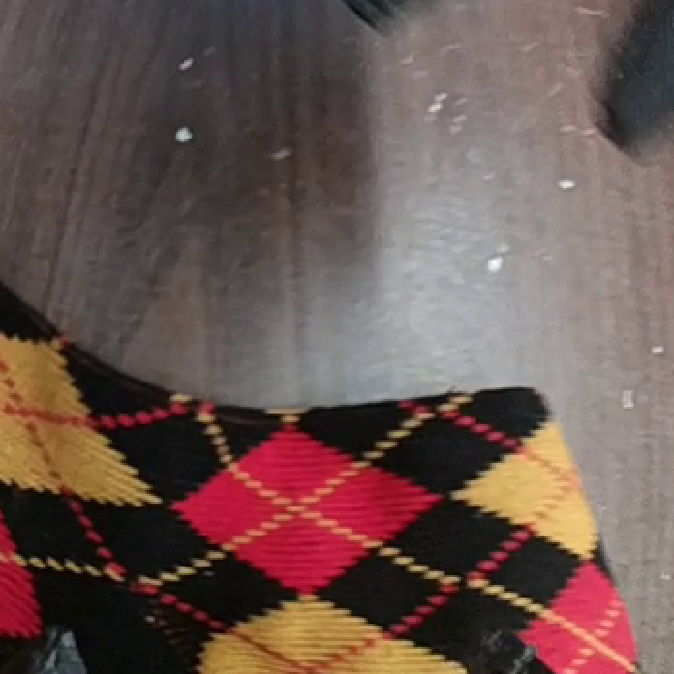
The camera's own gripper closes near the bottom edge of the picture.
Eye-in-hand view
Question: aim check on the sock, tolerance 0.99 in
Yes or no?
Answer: Yes

